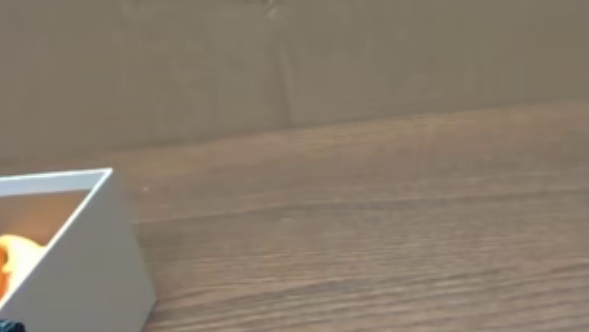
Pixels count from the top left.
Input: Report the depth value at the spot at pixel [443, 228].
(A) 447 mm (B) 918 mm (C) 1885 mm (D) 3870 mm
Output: (A)
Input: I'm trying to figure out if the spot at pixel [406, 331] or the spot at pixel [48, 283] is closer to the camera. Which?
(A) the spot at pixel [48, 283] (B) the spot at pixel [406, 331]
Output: (A)
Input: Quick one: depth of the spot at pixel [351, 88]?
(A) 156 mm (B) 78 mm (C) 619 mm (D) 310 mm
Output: (C)
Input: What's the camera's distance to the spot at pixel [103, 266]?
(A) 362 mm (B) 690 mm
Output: (A)
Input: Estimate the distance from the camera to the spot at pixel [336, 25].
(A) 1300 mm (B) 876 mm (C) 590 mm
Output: (C)
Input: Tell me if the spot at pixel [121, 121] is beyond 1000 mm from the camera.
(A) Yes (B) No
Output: (B)
